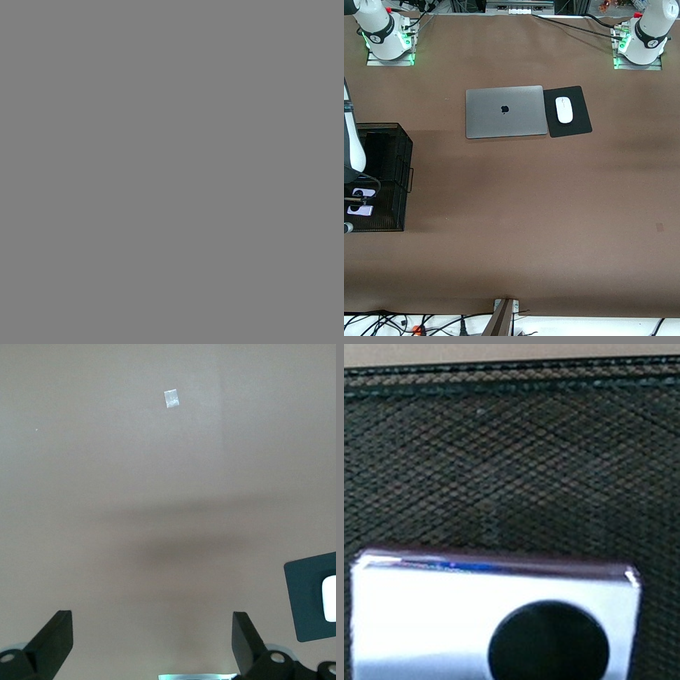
[request] From where this photo was taken, how far away is the point at x=517, y=657? Use millimetres. Tell me briefly.
[reply] Its depth is about 154 millimetres.
[request] Can you tell how far the point at x=372, y=431 is from the camera? Use millimetres. Tell me briefly.
[reply] Around 221 millimetres.
[request] Report the depth value at the point at x=558, y=661. Use millimetres. Tell me briefly.
[reply] About 154 millimetres from the camera.
[request] Checking: how far is the point at x=344, y=661 from my camera right now? Use millimetres. Tell me briefly.
[reply] 252 millimetres.
[request] What is the distance between the camera and the point at x=640, y=491? Use millimetres. Tell me briefly.
[reply] About 229 millimetres.
